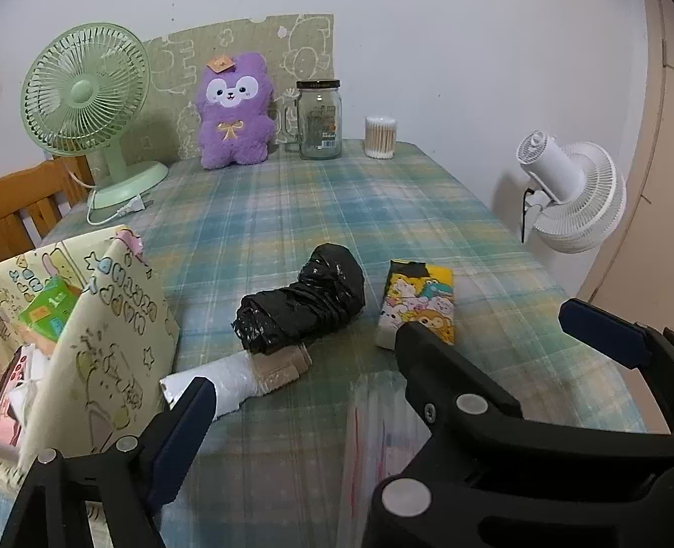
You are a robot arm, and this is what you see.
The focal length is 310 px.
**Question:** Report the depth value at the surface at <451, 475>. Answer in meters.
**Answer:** 0.043 meters

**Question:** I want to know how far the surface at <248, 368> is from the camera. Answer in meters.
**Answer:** 0.176 meters

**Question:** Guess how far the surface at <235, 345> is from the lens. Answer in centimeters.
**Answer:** 20.5 centimeters

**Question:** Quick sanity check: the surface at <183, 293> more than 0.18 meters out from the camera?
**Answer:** Yes

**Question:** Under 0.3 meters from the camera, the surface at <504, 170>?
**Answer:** No

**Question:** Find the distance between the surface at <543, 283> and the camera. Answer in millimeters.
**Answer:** 263 millimeters

